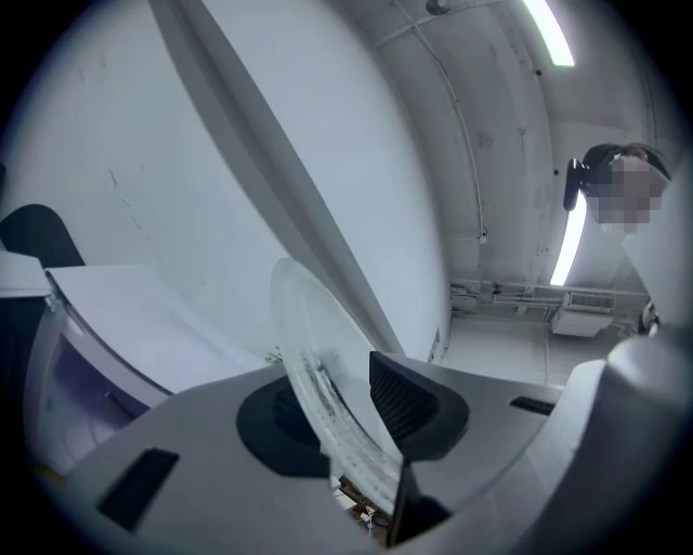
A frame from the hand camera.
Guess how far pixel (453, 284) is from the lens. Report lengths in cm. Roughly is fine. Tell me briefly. About 245cm.
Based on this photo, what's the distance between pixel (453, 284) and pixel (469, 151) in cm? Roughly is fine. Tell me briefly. Roughly 197cm in a straight line.
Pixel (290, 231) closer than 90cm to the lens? yes
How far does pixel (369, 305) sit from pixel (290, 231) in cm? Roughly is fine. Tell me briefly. Roughly 58cm in a straight line.
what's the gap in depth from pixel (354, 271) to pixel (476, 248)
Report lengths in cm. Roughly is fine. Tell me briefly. 106cm.
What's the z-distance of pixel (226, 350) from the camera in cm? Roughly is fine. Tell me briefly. Approximately 45cm.
